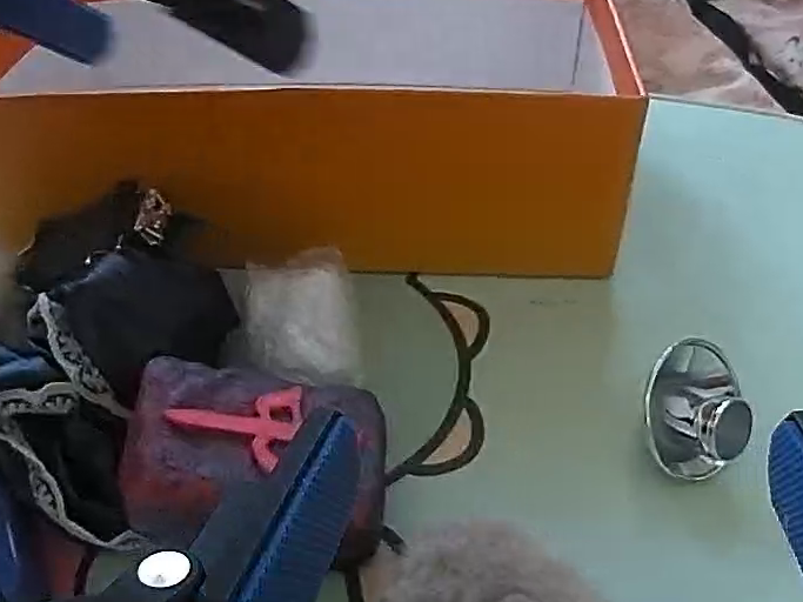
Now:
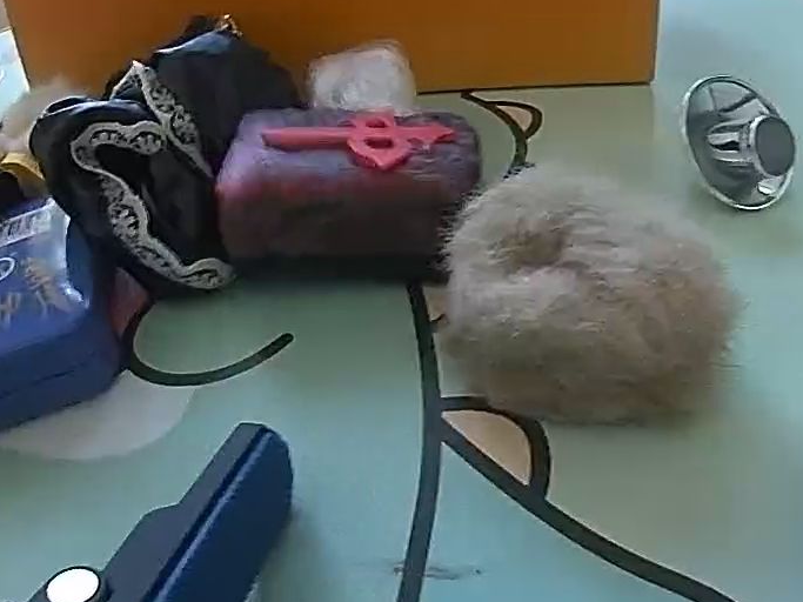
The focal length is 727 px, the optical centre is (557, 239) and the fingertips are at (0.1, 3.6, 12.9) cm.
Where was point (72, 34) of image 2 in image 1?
out of view
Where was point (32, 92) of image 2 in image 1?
out of view
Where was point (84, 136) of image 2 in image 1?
out of view
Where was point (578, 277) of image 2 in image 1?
out of view
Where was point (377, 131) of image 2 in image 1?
[282, 425]
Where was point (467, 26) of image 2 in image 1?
[417, 213]
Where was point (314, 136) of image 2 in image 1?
[217, 426]
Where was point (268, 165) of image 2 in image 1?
[171, 457]
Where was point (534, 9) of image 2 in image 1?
[489, 206]
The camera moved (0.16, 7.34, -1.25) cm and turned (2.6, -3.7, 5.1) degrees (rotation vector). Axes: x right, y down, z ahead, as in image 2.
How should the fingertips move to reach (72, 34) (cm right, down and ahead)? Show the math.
Same point in image 1: out of view, so can't triangulate
Estimated depth: about 20.3 cm
Right of the camera: about -16.8 cm
Down from the camera: about -7.1 cm
Offset = (right, down, depth) - fingertips = (-16.8, -7.1, 20.3) - (0.1, 3.6, 12.9) = (-16.9, -10.7, 7.4) cm
Is that point where the fingertips would close? no
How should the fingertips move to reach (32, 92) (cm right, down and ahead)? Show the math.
Same point in image 1: out of view, so can't triangulate
Estimated depth: about 19.1 cm
Right of the camera: about -17.4 cm
Down from the camera: about -4.9 cm
Offset = (right, down, depth) - fingertips = (-17.4, -4.9, 19.1) - (0.1, 3.6, 12.9) = (-17.5, -8.5, 6.2) cm
Is that point where the fingertips would close? no
